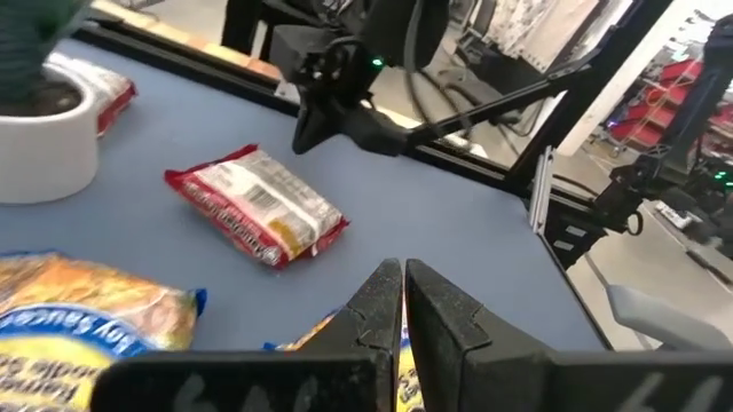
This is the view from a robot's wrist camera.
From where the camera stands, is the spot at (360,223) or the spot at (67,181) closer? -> spot at (67,181)
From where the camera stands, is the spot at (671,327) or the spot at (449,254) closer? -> spot at (449,254)
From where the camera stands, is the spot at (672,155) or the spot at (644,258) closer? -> spot at (672,155)
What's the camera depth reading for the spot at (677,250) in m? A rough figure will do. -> 3.34
